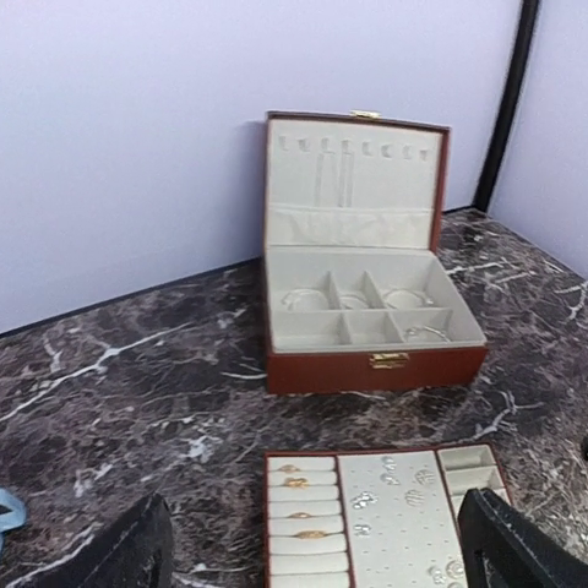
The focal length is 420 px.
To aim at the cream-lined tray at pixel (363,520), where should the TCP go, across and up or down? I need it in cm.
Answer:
3.9 to the right, 19.1 down
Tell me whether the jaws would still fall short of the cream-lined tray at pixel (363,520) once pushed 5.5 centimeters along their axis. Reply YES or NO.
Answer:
YES
